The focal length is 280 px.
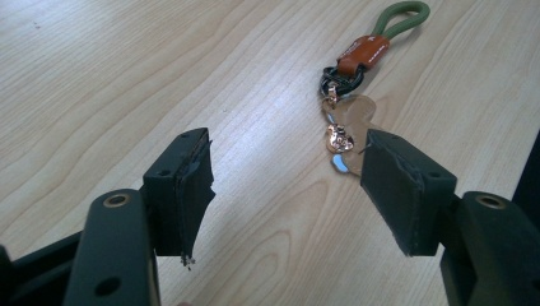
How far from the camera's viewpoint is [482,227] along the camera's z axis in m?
0.062

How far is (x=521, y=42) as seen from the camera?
8.96 inches

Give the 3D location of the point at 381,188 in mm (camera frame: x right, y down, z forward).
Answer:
(39, 12, 97)

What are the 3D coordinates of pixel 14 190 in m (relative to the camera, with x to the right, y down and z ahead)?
(-0.135, 0.020, 0.144)

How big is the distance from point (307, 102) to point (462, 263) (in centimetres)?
13.4

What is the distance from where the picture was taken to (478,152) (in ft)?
0.600

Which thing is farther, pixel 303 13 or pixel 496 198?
pixel 303 13

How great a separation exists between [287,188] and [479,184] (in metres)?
0.124

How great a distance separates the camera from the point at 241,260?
142mm

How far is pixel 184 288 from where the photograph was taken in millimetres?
135

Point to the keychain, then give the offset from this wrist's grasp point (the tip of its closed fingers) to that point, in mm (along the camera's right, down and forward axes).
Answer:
(352,89), offset (47, -35, 66)

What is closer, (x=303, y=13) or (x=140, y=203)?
(x=140, y=203)

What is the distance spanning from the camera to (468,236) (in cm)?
6.4

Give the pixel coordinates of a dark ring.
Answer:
(339, 78)

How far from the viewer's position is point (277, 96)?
18.3 centimetres

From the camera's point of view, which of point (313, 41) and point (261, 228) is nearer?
point (261, 228)

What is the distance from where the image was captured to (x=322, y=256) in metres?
0.147

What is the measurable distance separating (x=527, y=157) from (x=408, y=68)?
0.100 m

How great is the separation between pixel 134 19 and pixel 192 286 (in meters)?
0.180
